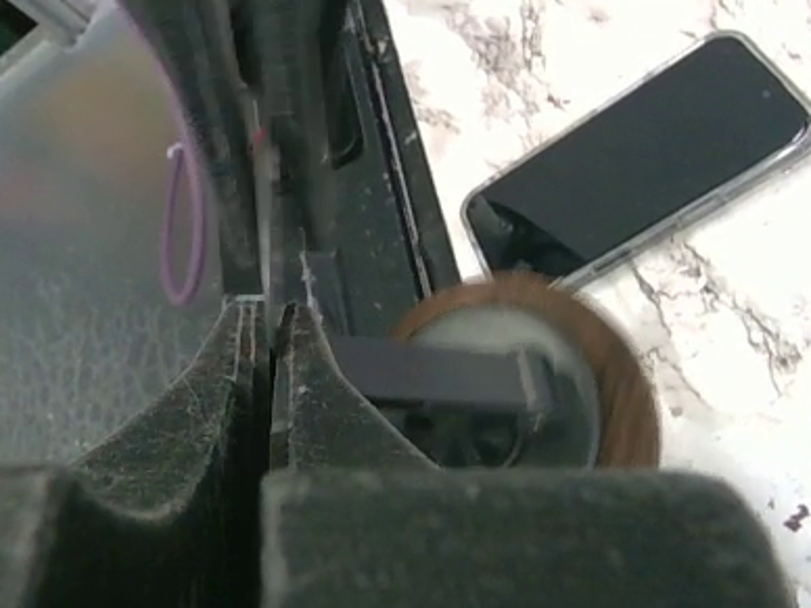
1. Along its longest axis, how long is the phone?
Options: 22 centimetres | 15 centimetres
15 centimetres
